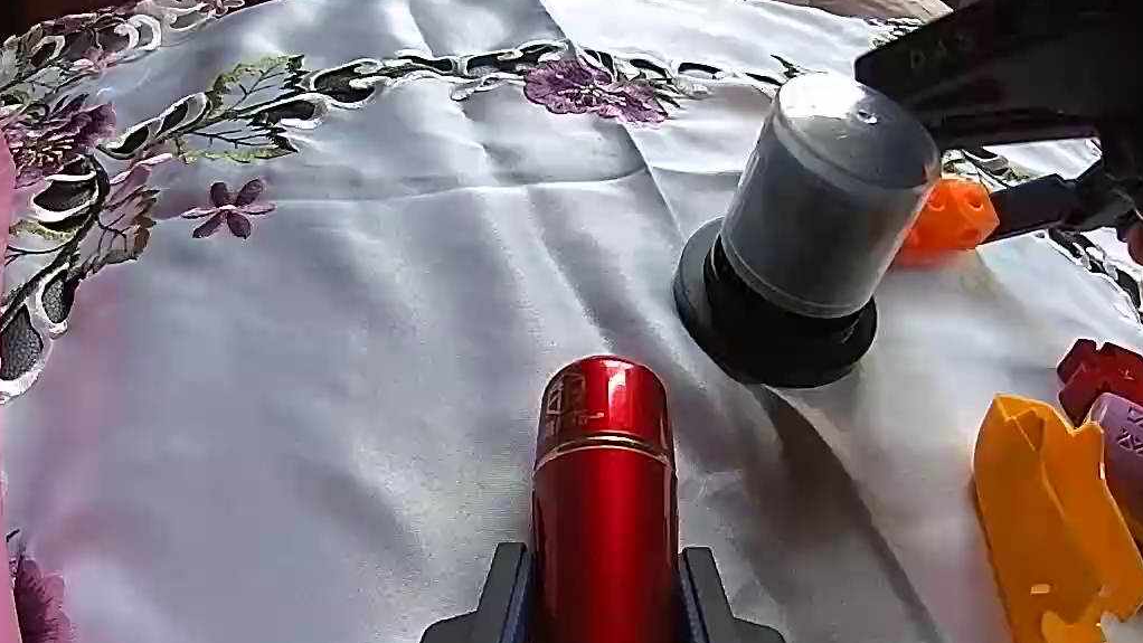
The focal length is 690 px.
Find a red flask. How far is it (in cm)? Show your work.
Pixel: (604, 532)
Edge pixels: (532, 549), (678, 549)
Size in pixels = 678 − 532 = 146 px
Physical size ≈ 2.5 cm
Depth = focal length × physical size / size in pixels = 690 × 2.5 / 146 = 11.8 cm
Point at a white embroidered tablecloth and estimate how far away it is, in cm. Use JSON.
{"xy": [350, 320], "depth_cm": 15.7}
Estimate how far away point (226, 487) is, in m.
0.123
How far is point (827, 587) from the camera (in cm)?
13.1
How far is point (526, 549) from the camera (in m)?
0.116
